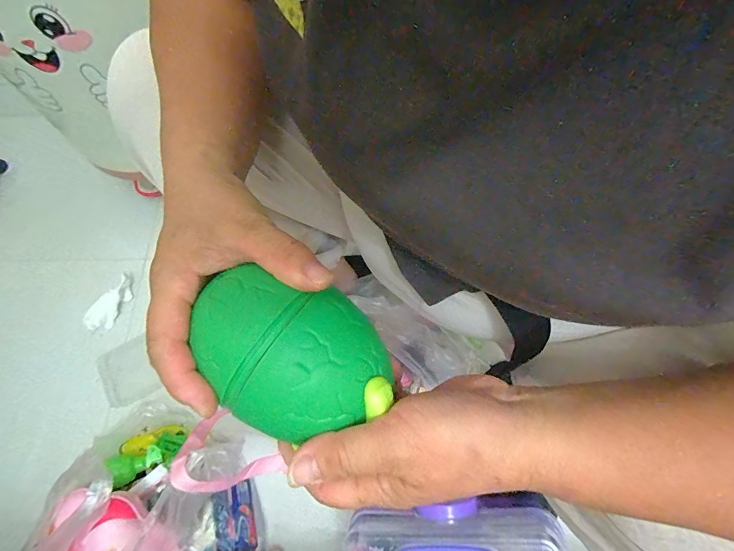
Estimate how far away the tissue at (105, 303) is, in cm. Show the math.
Edge pixels: (133, 279), (85, 327)
Real span ≈ 12.4 cm
Span in the image = √((133 - 85)² + (327 - 279)²) = 68 px
Focal length ≈ 370 px
Distance = focal length × real span / span in the image = 370 × 12.4 / 68 = 67.5 cm
